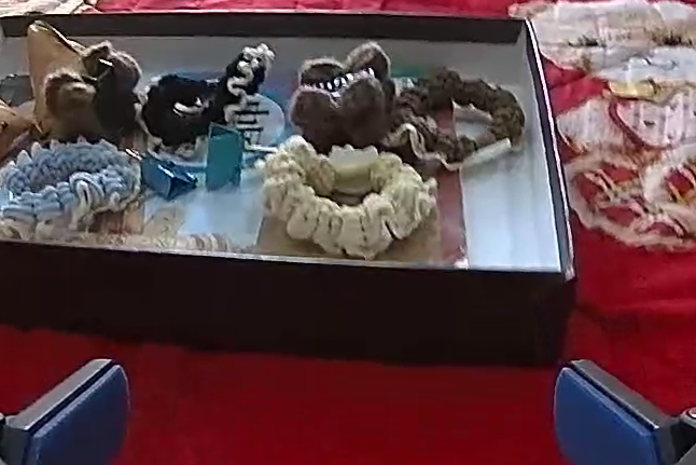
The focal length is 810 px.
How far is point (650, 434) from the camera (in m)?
0.100
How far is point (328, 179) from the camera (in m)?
0.336
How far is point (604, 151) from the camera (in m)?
0.381
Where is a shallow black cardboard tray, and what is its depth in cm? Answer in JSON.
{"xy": [388, 312], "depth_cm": 25.9}
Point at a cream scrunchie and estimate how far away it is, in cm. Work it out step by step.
Position in the image: (400, 200)
Edge pixels: (263, 187), (432, 215)
Span in the image = √((432 - 263)² + (215 - 187)²) = 171 px
True span ≈ 6.8 cm
Distance from the camera = focal length · true span / span in the image = 810 · 6.8 / 171 = 32.2 cm
